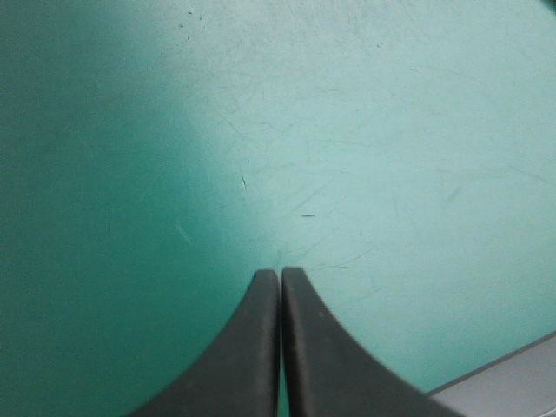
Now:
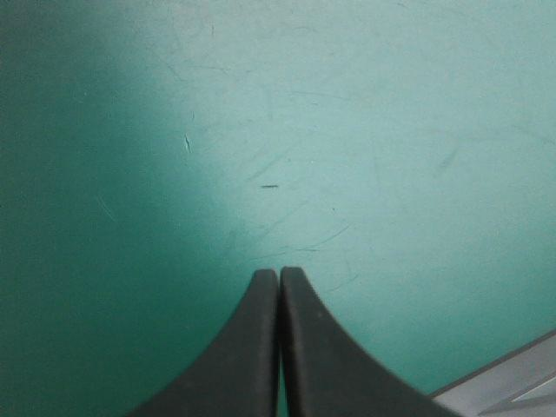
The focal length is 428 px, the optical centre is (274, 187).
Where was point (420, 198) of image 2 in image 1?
[431, 225]
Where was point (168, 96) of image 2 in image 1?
[229, 146]
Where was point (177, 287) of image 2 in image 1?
[237, 295]
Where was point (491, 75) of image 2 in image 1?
[489, 125]
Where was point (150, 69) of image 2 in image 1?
[215, 125]
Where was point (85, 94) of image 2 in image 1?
[166, 145]
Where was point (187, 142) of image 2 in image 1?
[243, 181]
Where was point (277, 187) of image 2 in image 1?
[314, 216]
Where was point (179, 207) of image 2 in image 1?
[237, 232]
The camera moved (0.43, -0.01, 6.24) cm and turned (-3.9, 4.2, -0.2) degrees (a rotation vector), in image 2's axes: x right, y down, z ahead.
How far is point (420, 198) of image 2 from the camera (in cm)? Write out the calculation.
Same point in image 1: (431, 225)
Lens distortion: small
With the camera's turn undone = (431, 225) rotated by (3.9, -4.2, 0.2) degrees = (396, 196)
Disparity in x = 396 − 420 = -24 px
Pixels from centre = 396 − 274 = 122 px
Depth = (focal length × move right − pixels from centre × move ahead) / disparity = (428 × 0.43 − 122 × 6.24) / (-24) = (184.04 − 761.28) / (-24) = -577.24 / (-24) = 24.1 cm
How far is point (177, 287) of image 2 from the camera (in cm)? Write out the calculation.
Same point in image 1: (237, 295)
Lens distortion: small
With the camera's turn undone = (237, 295) rotated by (3.9, -4.2, 0.2) degrees = (206, 265)
Disparity in x = 206 − 177 = 29 px
Pixels from centre = 206 − 274 = -68 px
Depth = (focal length × move right − pixels from centre × move ahead) / disparity = (428 × 0.43 − (-68) × 6.24) / 29 = (184.04 − (-424.32)) / 29 = 608.36 / 29 = 21.0 cm
